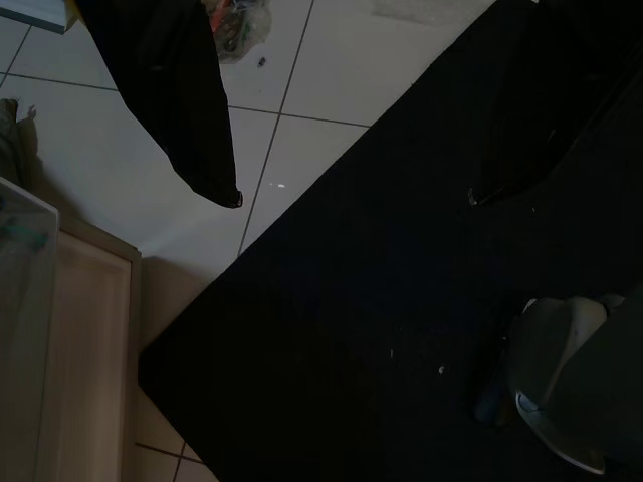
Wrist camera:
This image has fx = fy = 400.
Question: Tell me the distance between the camera and the floor mat at (402, 301).
Answer: 23.4 inches

Question: For this image, determine the depth of the point at (141, 337).
Answer: 24.2 inches

Question: How far back from the lens is the point at (269, 275)?
Answer: 24.7 inches

